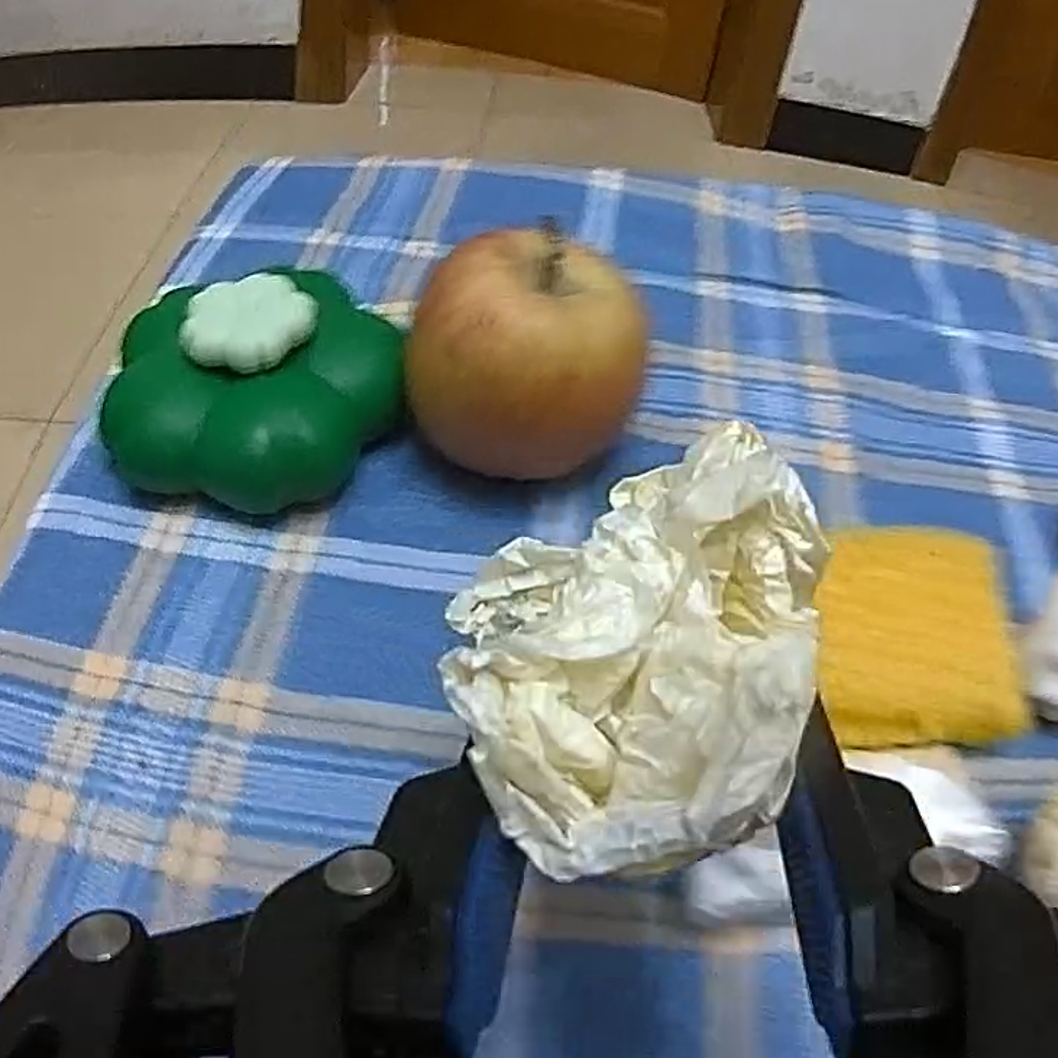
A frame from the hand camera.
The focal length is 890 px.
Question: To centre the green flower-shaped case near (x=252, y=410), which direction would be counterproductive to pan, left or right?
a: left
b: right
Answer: b: right

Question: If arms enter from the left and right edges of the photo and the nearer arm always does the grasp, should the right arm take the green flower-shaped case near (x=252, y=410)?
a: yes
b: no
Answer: b: no

